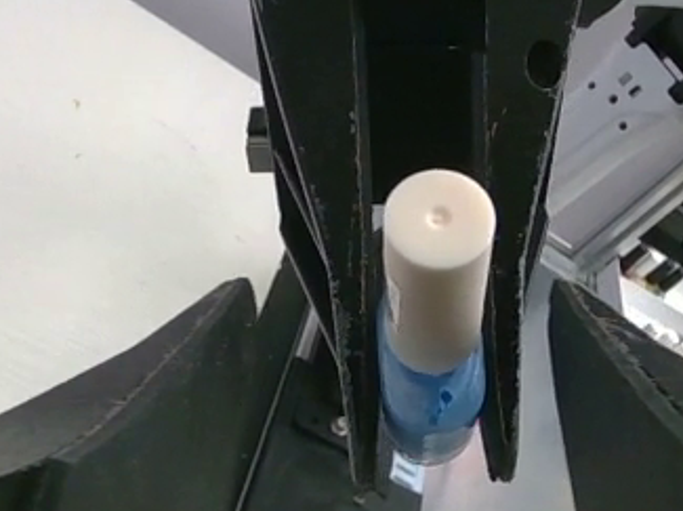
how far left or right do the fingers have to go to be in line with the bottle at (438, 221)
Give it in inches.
0.2 inches to the right
